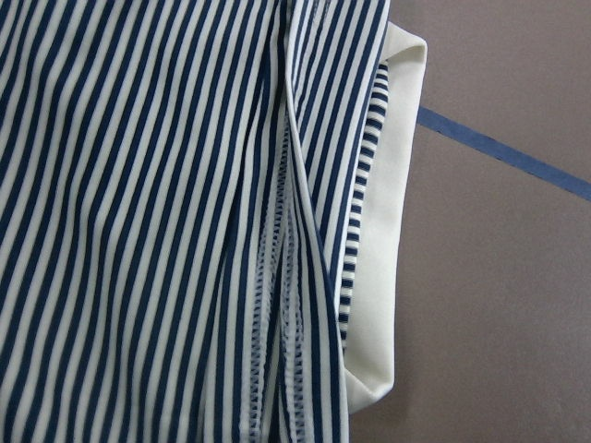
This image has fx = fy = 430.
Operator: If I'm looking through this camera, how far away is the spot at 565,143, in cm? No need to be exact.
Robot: 23
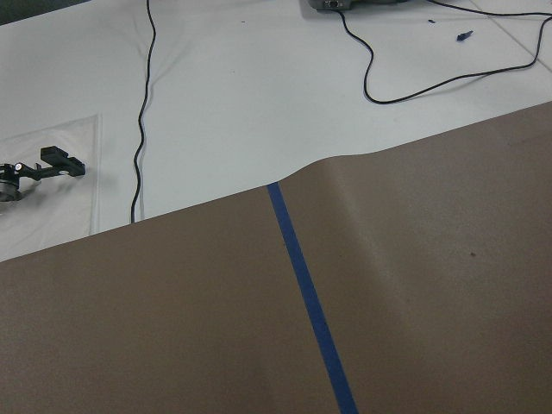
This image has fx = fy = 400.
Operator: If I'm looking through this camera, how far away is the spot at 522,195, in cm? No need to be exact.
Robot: 31
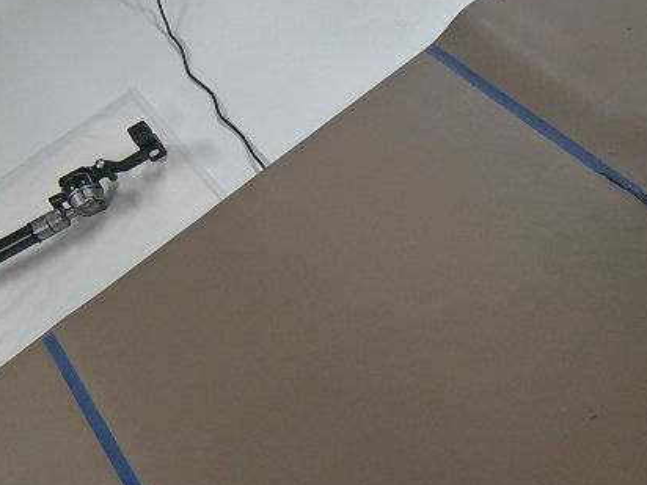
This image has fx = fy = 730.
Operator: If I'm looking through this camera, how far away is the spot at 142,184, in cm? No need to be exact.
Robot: 79
